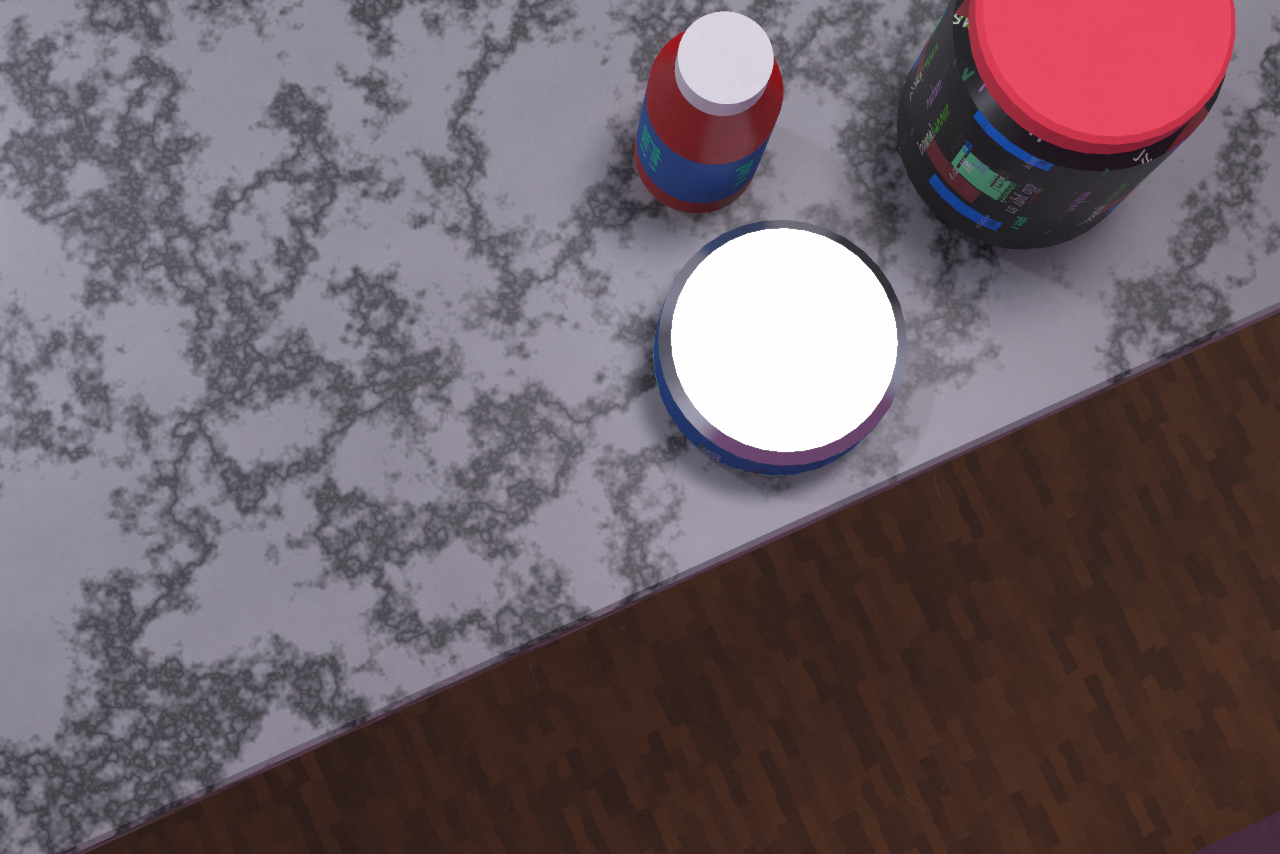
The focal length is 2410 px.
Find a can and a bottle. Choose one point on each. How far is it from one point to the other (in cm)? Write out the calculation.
Can: pixel (779, 347), depth ≈ 81.2 cm
Bottle: pixel (708, 113), depth ≈ 75.9 cm
Gap across the image ≈ 7.6 cm
Depth gap = 81.2 − 75.9 = 5.3 cm
Total distance = √(gap across the image² + depth gap²) = √(7.6² + 5.3²) = 9.3 cm
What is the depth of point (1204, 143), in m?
0.870
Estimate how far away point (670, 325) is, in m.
0.812
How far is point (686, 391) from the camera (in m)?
0.808
